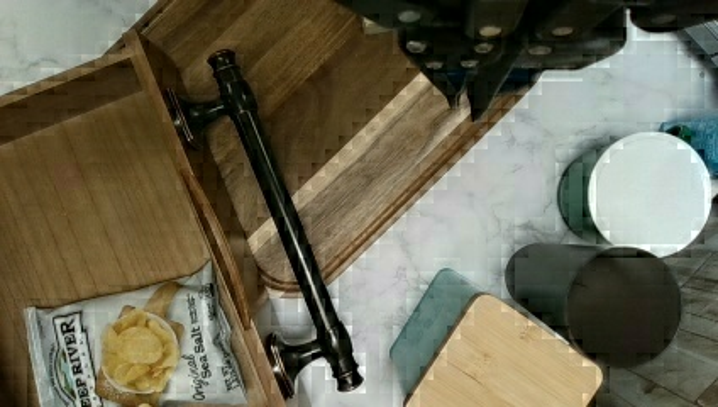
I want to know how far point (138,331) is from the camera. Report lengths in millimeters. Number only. 459
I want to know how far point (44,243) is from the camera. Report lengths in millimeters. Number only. 493
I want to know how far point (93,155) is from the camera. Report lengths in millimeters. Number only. 497
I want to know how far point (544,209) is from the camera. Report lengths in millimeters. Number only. 539
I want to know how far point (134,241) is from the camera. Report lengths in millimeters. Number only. 497
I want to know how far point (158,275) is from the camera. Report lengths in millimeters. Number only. 498
